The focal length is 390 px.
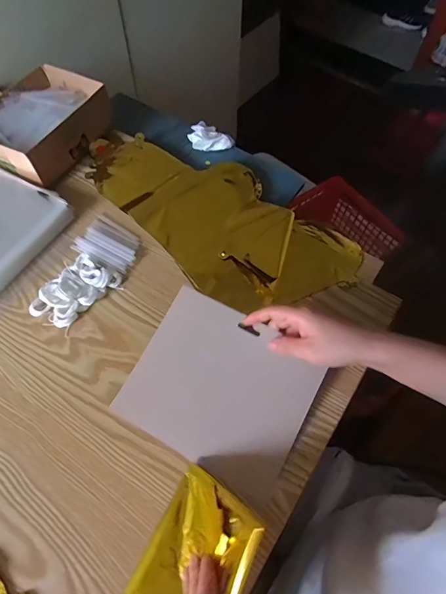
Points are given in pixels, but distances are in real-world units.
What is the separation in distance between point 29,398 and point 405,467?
0.602 meters

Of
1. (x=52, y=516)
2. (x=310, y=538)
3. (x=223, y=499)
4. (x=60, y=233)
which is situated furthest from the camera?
(x=60, y=233)

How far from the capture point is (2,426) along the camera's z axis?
429 millimetres

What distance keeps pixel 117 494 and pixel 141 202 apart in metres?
0.386

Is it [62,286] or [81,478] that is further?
[62,286]

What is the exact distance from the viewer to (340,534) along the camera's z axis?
0.429 m

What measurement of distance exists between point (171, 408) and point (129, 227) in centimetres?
27.5

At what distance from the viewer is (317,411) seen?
1.434ft

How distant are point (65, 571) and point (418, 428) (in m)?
0.573

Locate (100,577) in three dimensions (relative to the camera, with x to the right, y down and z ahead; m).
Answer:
(-0.114, 0.261, 0.364)

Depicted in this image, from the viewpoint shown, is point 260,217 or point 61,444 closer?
point 61,444

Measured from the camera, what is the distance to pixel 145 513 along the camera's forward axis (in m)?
0.388

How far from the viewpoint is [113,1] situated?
873 millimetres

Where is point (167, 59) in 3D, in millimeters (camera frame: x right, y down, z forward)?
(-209, -895, 1478)

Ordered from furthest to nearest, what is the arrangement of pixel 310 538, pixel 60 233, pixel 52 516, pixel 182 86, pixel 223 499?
pixel 182 86 > pixel 60 233 > pixel 310 538 > pixel 52 516 > pixel 223 499

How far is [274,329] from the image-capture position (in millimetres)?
450

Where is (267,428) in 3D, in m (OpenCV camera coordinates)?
(0.048, 0.142, 0.423)

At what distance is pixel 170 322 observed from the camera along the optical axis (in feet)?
1.453

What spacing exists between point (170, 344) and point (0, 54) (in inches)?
29.83

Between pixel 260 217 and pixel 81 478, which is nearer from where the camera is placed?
pixel 81 478

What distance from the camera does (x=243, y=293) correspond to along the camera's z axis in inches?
19.75

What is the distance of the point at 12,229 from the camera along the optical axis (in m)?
0.538

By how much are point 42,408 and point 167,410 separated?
0.464 feet
